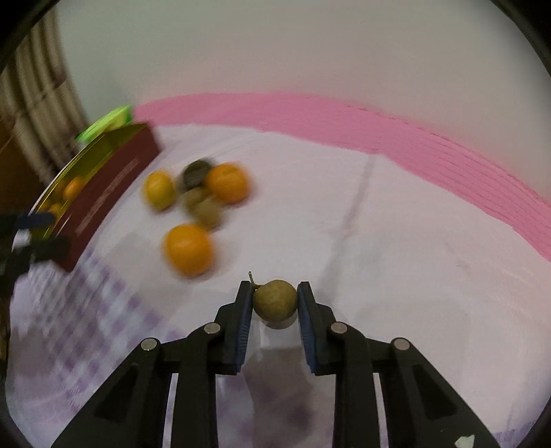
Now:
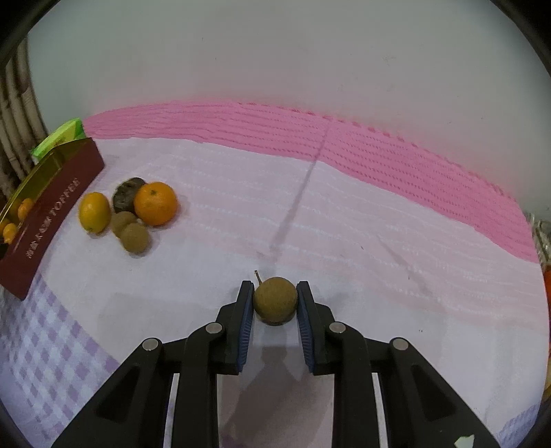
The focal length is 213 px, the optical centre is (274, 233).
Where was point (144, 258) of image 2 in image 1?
[217, 233]
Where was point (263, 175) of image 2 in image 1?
[329, 164]
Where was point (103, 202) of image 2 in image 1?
[172, 180]
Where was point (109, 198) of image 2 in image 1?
[173, 178]
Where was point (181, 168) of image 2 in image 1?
[248, 154]
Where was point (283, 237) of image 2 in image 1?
[352, 219]
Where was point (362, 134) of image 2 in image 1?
[413, 132]
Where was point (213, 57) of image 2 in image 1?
[268, 52]
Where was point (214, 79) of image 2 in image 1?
[270, 73]
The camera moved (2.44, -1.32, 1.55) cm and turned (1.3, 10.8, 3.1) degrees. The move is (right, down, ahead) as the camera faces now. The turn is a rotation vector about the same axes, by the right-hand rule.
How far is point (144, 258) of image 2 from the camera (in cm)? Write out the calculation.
Match in image 1: (217, 233)
Lens distortion: too large to triangulate
Depth by eye ≈ 14.8 cm
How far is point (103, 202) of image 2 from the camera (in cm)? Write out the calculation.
Match in image 1: (172, 180)
Lens distortion: too large to triangulate
Depth by eye ≈ 15.2 cm
